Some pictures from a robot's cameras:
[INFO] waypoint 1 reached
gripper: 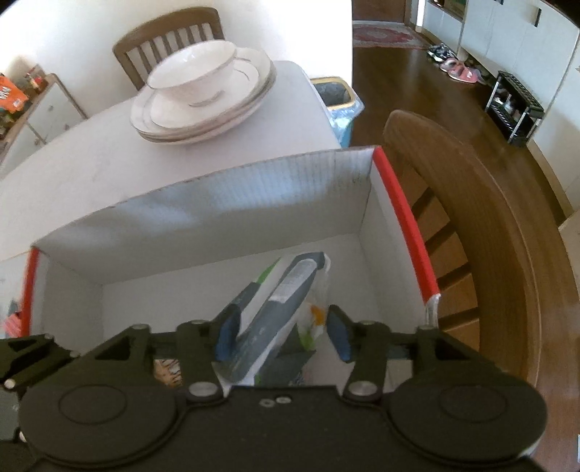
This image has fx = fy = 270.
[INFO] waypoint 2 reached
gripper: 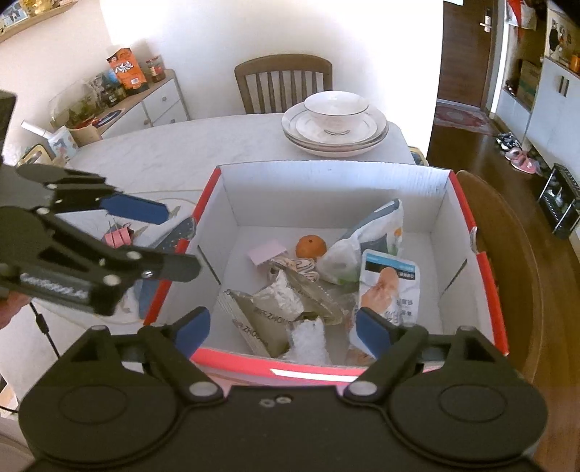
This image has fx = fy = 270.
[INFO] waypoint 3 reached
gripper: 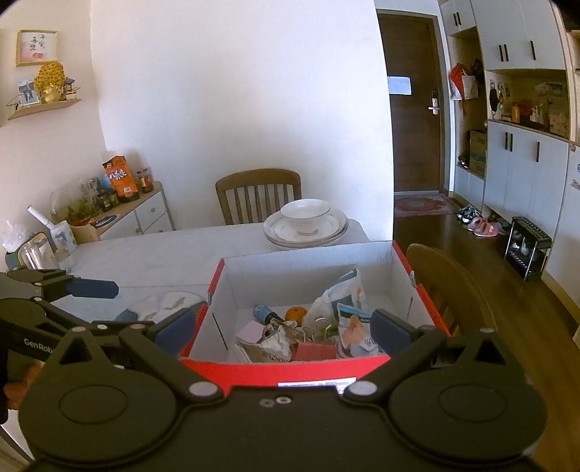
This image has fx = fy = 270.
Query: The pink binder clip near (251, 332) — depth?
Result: 404 mm.
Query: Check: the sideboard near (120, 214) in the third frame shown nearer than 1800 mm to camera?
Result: Yes.
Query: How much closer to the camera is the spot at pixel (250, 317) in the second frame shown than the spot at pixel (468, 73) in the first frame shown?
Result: 1090 mm.
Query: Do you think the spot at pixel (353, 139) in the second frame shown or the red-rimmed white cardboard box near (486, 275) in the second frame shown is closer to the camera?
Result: The red-rimmed white cardboard box near (486, 275) in the second frame shown.
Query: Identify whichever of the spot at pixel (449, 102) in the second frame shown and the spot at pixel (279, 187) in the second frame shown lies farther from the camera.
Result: The spot at pixel (449, 102) in the second frame shown.
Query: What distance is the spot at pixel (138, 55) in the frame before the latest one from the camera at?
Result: 1005 mm.
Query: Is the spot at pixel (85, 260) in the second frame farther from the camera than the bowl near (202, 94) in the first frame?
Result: No.
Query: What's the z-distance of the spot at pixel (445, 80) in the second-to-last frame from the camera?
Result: 1997 mm.
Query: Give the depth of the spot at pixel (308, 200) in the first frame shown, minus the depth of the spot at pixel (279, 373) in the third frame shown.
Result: -54 mm.
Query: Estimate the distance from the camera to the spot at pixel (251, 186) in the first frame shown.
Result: 159 mm.
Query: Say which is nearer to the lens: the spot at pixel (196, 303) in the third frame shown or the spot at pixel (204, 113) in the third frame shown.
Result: The spot at pixel (196, 303) in the third frame shown.
